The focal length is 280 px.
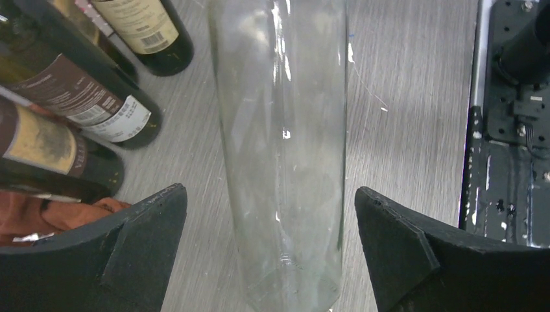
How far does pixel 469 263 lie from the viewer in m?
0.06

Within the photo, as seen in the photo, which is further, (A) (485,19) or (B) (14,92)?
(A) (485,19)

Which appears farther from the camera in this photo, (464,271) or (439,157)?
(439,157)

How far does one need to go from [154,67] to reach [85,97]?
136 mm

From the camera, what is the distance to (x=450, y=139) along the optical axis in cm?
32.4

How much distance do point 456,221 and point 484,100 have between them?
0.491ft

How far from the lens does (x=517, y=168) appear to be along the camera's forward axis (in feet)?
1.00

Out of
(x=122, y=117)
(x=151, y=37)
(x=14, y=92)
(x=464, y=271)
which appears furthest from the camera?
(x=151, y=37)

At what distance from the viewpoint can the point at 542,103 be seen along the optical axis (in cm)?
31.5

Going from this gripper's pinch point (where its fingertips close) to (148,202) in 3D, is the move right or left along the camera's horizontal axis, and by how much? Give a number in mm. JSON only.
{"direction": "left", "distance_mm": 49}

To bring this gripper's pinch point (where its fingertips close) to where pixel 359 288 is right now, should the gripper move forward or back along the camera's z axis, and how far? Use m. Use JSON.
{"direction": "forward", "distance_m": 0.139}

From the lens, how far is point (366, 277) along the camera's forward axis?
0.955 ft

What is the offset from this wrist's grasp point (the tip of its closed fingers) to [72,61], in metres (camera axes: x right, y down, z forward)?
(-0.158, -0.094, 0.070)

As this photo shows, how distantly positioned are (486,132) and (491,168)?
0.04 m

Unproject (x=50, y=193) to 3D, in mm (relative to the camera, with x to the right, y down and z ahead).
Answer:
(-216, 34, 266)

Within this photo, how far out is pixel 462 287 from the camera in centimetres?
6.3

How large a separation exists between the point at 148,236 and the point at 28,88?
0.20m

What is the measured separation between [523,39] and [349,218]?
26.5cm

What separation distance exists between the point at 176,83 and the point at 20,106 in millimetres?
182

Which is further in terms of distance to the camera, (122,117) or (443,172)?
(443,172)

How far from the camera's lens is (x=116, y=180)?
0.33m

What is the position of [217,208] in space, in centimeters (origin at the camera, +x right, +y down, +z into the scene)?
(-6.7, 5.9, 32.7)

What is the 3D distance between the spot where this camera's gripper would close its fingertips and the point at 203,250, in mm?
202

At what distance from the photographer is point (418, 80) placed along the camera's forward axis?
35.0 cm

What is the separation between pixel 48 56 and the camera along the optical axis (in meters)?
0.20

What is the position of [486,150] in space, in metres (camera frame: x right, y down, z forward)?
(0.241, -0.008, 0.316)

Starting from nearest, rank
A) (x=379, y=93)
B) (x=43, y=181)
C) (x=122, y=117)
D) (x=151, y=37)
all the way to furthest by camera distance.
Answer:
(x=43, y=181) → (x=122, y=117) → (x=151, y=37) → (x=379, y=93)
